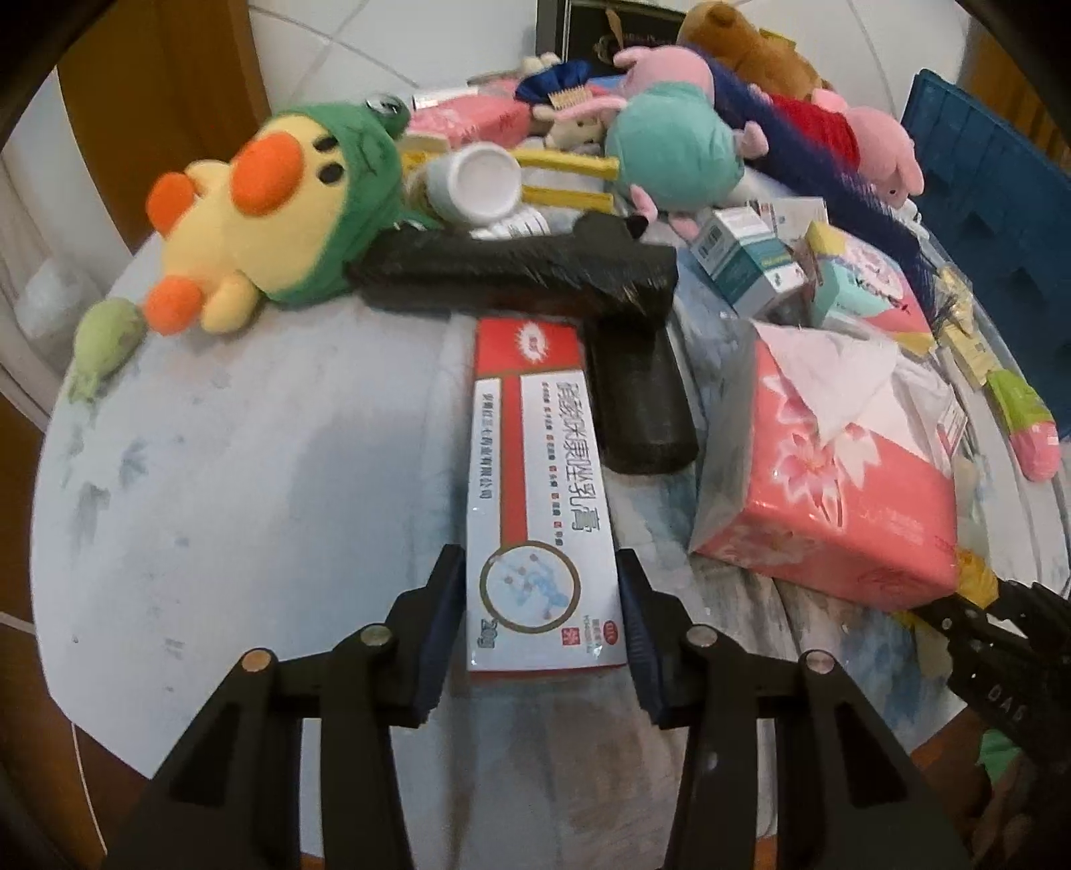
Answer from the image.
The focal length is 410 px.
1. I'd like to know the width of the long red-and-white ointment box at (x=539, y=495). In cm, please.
4 centimeters
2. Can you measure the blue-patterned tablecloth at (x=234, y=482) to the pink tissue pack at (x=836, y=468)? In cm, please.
24 centimeters
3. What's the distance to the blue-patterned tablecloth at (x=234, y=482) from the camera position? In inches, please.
6 inches
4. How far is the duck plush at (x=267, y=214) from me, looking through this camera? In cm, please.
14 centimeters
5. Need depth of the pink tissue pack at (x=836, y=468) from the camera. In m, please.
0.10 meters
